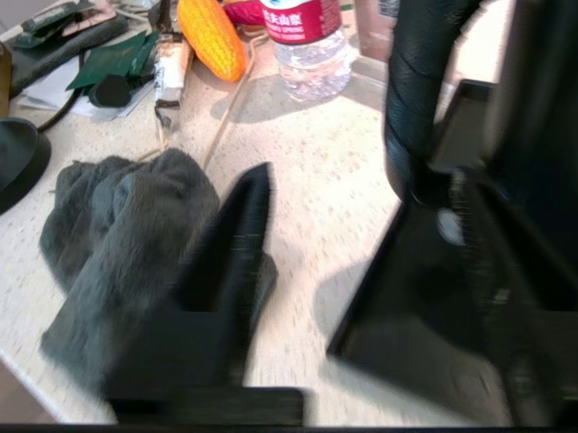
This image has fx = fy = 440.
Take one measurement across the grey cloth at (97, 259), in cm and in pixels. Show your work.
Real span ≈ 14.7 cm
Opposite edges: (41, 350), (165, 150)
Apparent span = sqrt((165 - 41)^2 + (350 - 150)^2) = 235 px
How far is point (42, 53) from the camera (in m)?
0.53
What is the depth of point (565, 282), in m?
0.09
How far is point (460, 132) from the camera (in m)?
0.33
